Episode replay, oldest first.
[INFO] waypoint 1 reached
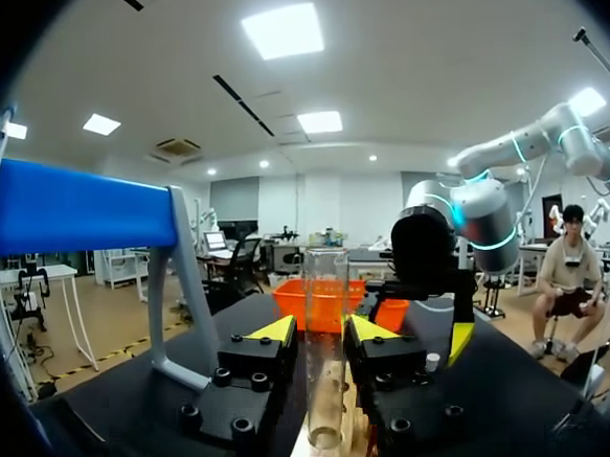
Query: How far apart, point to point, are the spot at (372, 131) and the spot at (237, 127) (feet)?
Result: approx. 7.2ft
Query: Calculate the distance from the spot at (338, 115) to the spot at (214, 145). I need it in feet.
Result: approx. 7.7ft
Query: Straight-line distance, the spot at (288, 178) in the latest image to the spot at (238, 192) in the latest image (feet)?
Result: approx. 4.6ft
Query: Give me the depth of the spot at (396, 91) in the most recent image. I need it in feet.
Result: approx. 6.9ft
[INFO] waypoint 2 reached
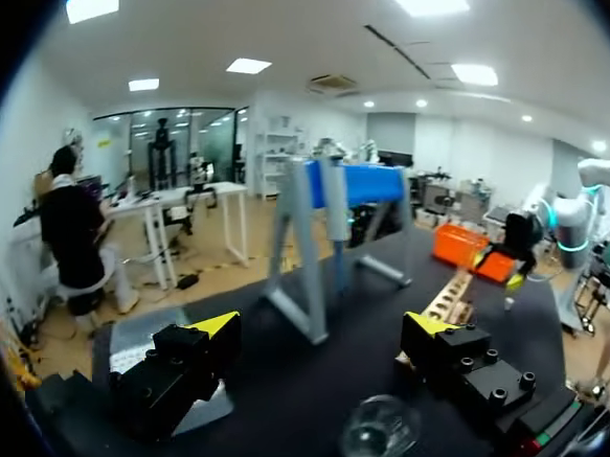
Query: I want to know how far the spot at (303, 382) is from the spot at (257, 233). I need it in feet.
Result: approx. 8.8ft
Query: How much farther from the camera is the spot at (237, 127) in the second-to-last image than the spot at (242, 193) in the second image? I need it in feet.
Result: 4.2ft
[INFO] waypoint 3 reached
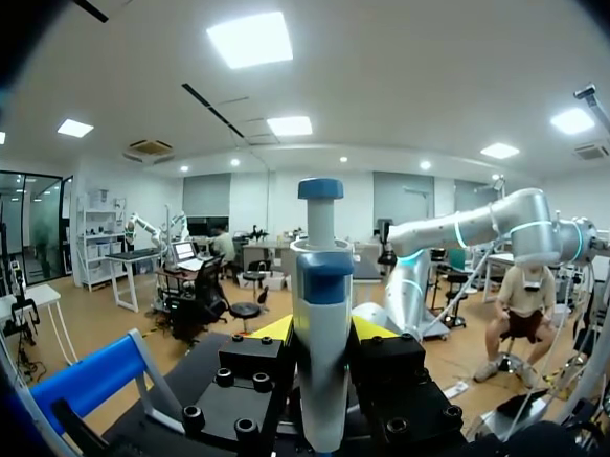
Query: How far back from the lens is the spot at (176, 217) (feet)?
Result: approx. 10.2ft
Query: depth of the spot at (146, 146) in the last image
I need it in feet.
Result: approx. 10.2ft
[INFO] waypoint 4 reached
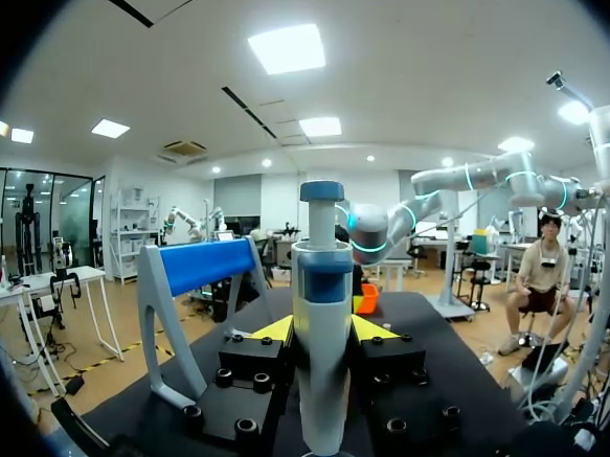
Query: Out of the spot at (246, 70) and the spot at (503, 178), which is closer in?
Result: the spot at (503, 178)
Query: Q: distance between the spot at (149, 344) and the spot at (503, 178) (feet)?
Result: approx. 3.3ft
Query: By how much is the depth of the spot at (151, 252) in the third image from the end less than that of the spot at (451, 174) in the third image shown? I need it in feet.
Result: 8.4ft
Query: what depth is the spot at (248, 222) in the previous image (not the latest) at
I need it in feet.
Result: approx. 17.4ft
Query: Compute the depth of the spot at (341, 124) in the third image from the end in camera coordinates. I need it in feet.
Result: approx. 18.0ft
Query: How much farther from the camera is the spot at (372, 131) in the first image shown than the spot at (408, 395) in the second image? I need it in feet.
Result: 10.3ft
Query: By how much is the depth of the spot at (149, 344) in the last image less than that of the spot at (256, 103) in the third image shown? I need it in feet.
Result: 6.8ft
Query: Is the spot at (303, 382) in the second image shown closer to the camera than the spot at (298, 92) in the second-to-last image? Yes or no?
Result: yes
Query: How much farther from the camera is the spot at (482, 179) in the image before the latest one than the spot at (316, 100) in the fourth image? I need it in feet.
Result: 6.8ft
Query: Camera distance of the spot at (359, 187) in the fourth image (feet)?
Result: approx. 18.0ft
